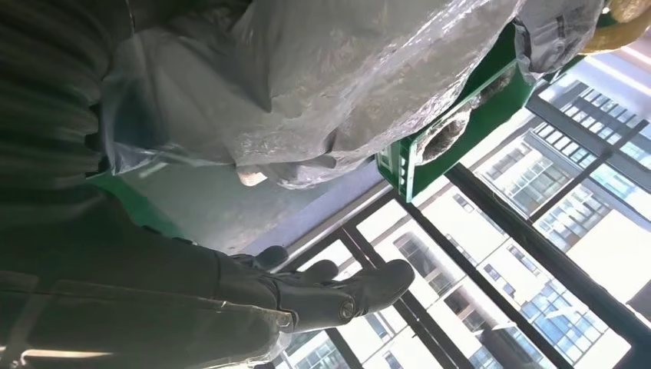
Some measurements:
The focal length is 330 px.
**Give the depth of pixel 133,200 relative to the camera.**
Looks like 382 mm.

